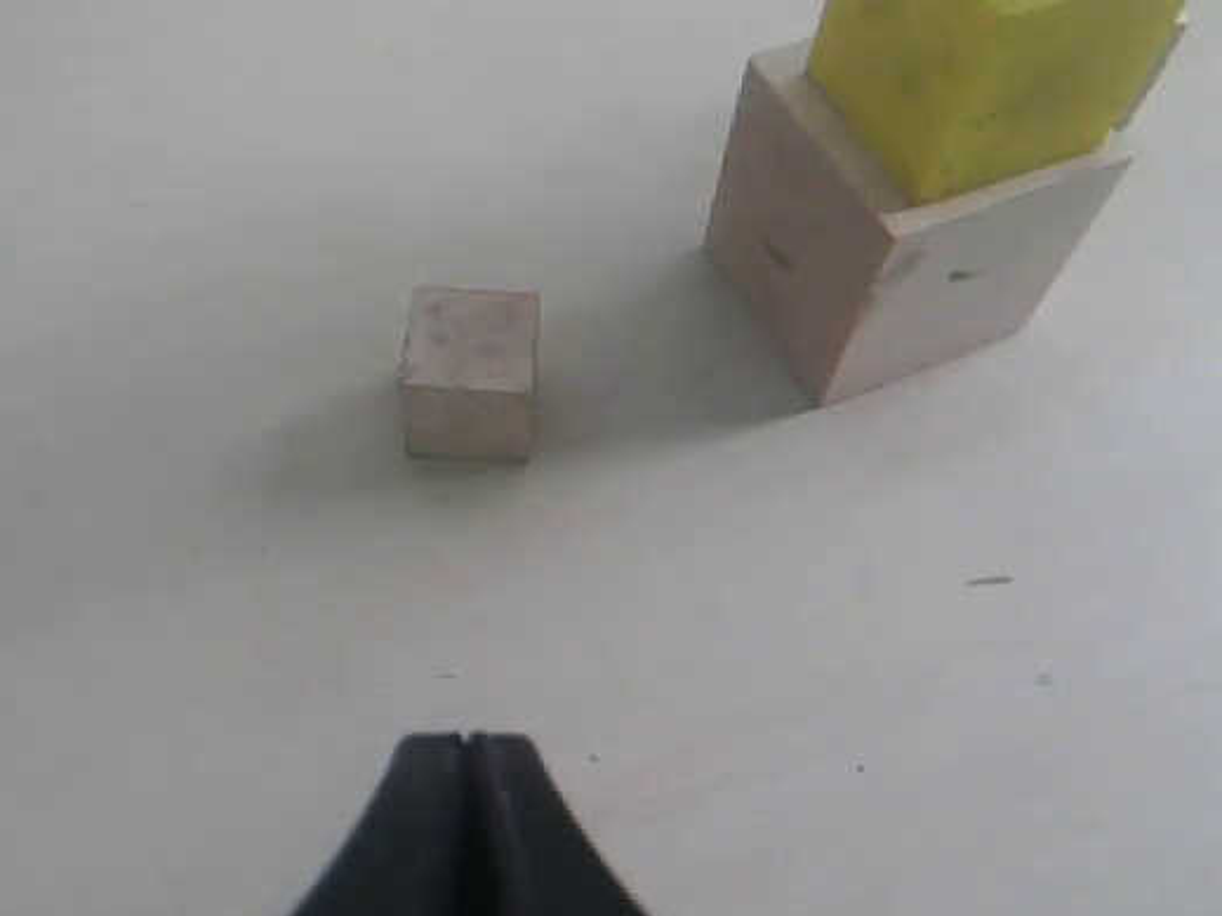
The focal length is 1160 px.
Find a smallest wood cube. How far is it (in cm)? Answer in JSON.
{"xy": [474, 370], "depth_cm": 34.3}
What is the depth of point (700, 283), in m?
0.407
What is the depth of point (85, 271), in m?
0.415
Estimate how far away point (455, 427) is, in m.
0.357
